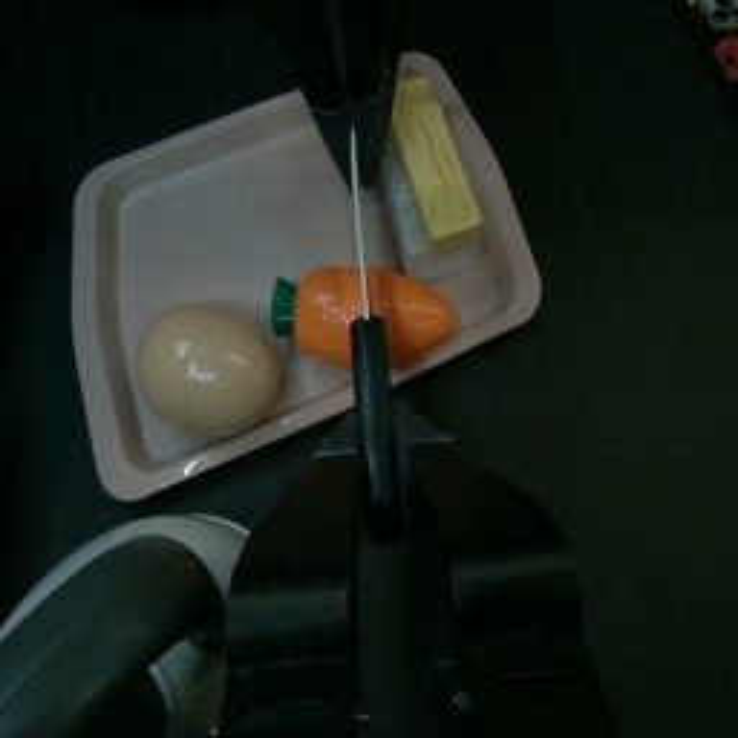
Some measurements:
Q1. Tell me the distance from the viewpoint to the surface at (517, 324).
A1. 22.6 cm, roughly.

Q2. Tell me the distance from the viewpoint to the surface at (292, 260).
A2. 24.9 cm, roughly.

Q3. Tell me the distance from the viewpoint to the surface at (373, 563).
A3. 20.5 cm, roughly.

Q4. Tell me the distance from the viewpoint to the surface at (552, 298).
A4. 24.1 cm, roughly.

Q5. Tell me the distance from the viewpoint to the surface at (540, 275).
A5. 24.5 cm, roughly.

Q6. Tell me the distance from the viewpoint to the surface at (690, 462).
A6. 21.7 cm, roughly.

